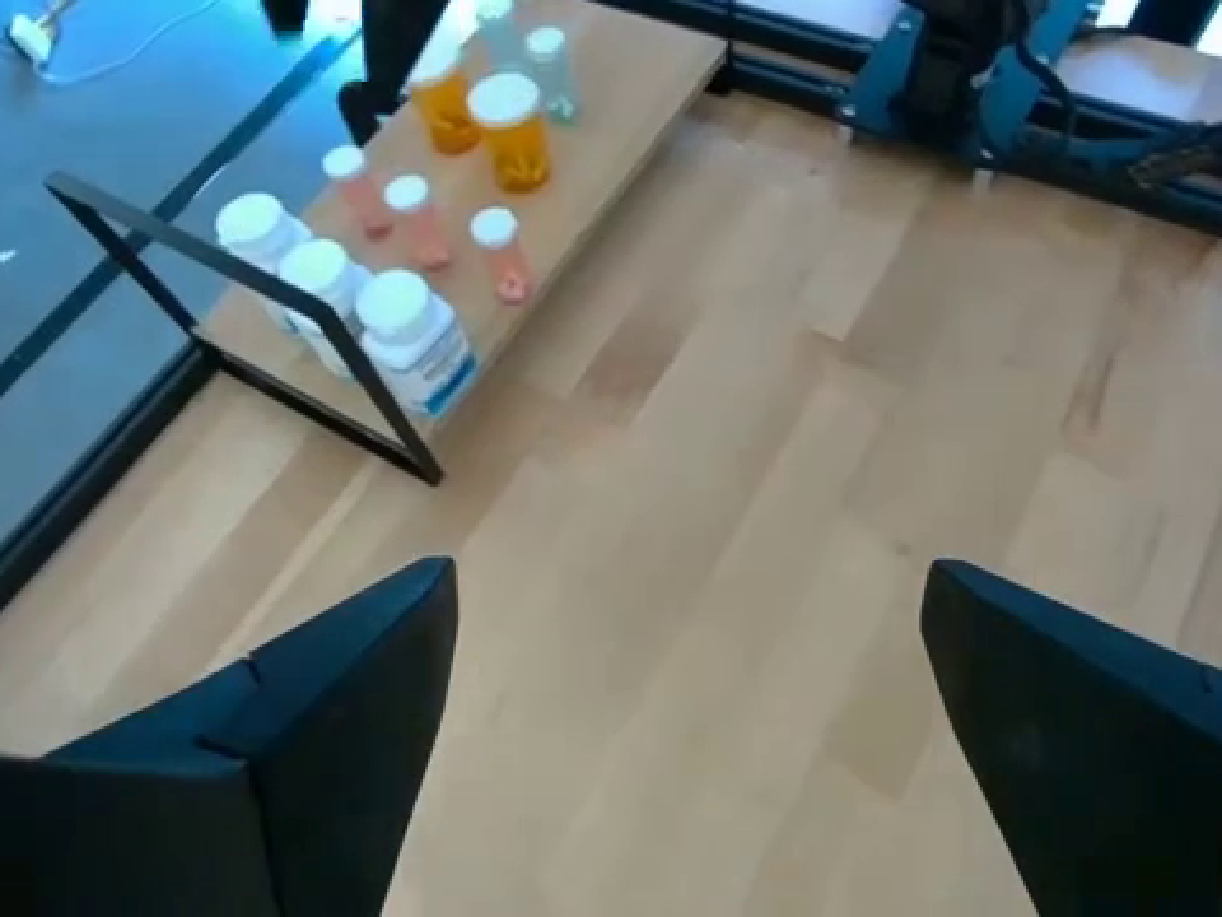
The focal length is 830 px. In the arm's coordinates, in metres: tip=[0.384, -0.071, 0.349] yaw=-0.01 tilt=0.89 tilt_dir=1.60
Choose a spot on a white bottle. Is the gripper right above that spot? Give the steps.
White bottle: at (416, 345)
Where the gripper would land: (673, 866)
Error right in the image: about -0.130 m
Error up in the image: about 0.249 m
Image right, in the arm's axes = (cos(yaw), sin(yaw)) = (cos(-0.01), sin(-0.01)) = (1.000, -0.010)
Image up, in the arm's axes = (-sin(yaw), cos(yaw)) = (0.010, 1.000)
Move = error right * image right + error up * image up = -0.130 * (1.000, -0.010) + 0.249 * (0.010, 1.000) = (-0.128, 0.250) m
Goal = tip + move = (0.384, -0.071) + (-0.128, 0.250) = (0.256, 0.179) m
Distance to move = sqrt((-0.128)^2 + 0.250^2) = 0.281 m
Lined up (within 0.02 m)? 0.281 >= 0.02, so no
